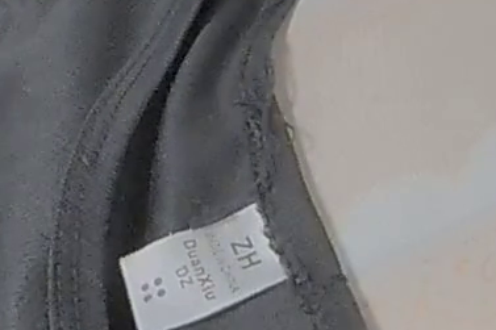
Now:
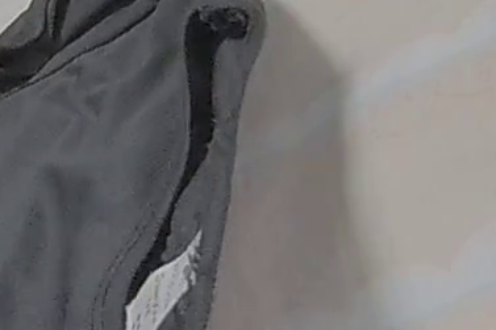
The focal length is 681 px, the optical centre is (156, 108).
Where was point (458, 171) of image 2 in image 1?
[463, 57]
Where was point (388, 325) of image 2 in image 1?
[380, 249]
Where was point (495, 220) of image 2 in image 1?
out of view
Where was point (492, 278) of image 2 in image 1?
out of view
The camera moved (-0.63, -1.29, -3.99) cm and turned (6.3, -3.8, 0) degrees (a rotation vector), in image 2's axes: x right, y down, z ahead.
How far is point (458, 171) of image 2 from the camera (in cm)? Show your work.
Match in image 1: (463, 57)
Lens distortion: too large to triangulate
Estimated depth ≈ 17.5 cm
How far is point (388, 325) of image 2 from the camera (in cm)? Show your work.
Match in image 1: (380, 249)
Lens distortion: too large to triangulate
Estimated depth ≈ 15.6 cm
